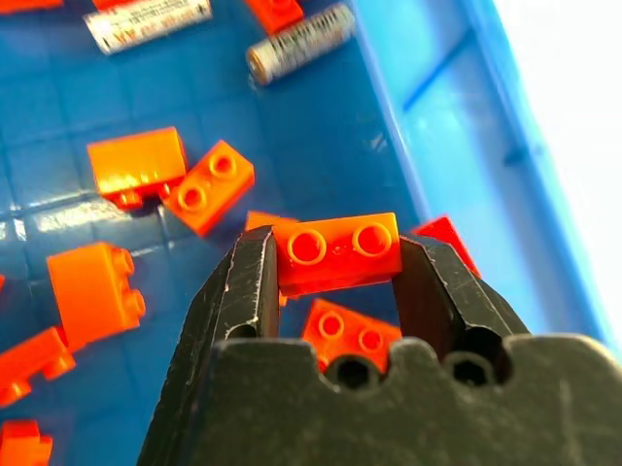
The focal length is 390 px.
depth to the spot at (107, 176) ... 134 mm.
estimated depth of the spot at (313, 285) ... 107 mm.
the spot at (103, 230) camera depth ... 147 mm.
estimated depth of the spot at (601, 447) ... 45 mm.
the spot at (270, 188) depth from viewpoint ... 152 mm.
